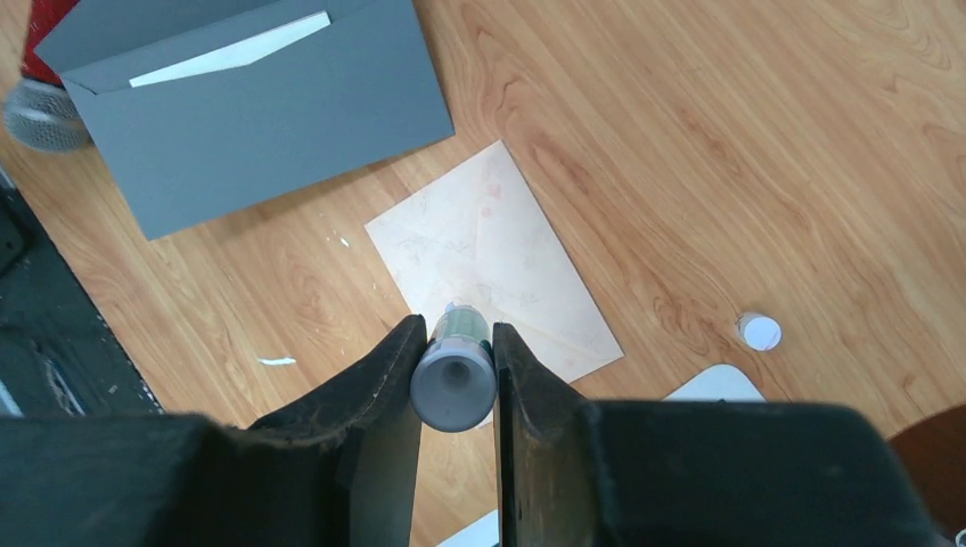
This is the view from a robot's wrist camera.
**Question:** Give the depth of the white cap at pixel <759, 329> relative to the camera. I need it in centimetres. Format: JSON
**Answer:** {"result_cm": 27.9}

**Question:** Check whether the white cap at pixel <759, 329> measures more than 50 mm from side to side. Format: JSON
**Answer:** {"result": false}

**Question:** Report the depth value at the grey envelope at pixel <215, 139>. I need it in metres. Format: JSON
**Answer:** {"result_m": 0.313}

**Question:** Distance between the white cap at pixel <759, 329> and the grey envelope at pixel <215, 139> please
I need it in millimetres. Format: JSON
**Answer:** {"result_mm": 353}

